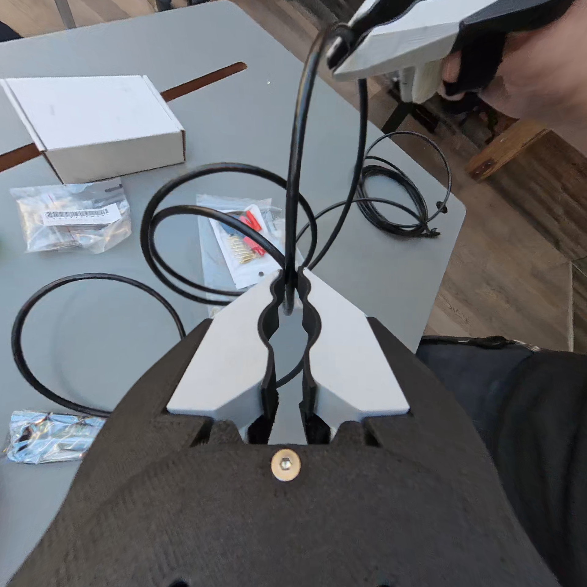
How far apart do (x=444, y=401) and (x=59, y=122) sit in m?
0.430

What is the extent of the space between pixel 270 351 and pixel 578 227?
4.285m

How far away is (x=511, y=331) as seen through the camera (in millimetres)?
1715

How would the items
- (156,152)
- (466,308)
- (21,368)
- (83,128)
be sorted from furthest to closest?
(466,308), (156,152), (83,128), (21,368)

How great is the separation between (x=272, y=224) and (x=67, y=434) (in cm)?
33.7

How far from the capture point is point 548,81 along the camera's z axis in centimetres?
16.2

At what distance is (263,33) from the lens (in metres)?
0.574

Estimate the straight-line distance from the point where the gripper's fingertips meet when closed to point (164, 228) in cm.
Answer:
25.9

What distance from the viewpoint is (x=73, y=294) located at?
27.0cm

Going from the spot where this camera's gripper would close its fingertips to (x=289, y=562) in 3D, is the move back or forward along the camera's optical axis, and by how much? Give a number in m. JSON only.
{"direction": "back", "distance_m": 0.114}

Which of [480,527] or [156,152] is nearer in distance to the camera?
[480,527]

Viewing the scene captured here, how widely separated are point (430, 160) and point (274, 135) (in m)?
2.235

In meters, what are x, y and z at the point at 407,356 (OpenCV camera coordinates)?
(0.036, 0.020, 0.079)

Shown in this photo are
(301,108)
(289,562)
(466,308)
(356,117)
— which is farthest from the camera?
(466,308)

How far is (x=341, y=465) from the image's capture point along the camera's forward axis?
0.164 ft

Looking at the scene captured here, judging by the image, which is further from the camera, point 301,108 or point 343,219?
point 343,219

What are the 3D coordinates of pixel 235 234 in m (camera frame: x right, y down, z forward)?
(-0.084, -0.087, 0.360)

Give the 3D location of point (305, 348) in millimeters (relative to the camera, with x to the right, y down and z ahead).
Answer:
(16, 75, 336)

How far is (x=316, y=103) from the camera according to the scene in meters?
0.549

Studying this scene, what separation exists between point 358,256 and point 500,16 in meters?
0.323

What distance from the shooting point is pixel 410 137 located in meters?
2.145

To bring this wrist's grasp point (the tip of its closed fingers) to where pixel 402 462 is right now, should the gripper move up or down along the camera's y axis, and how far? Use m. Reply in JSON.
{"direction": "down", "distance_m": 0.049}

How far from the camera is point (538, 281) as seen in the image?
206.9 cm

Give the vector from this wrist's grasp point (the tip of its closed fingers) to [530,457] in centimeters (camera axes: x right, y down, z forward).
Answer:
(20.3, 15.4, 5.7)

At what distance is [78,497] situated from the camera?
4.9 cm

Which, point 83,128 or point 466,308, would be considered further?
point 466,308

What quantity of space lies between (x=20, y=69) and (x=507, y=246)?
280.7cm
